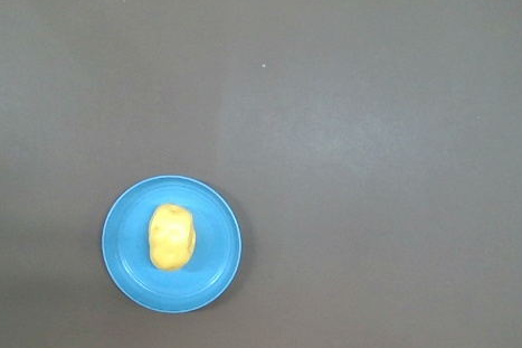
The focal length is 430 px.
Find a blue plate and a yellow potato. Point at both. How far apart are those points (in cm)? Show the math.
Blue plate: at (187, 289), depth ≈ 63.9 cm
Yellow potato: at (172, 233), depth ≈ 58.3 cm
Gap across the image ≈ 8.2 cm
Depth gap = 63.9 − 58.3 = 5.6 cm
Total distance = √(gap across the image² + depth gap²) = √(8.2² + 5.6²) = 9.9 cm
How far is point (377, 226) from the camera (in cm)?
63.5
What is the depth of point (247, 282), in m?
0.648
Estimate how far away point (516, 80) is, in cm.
60.4
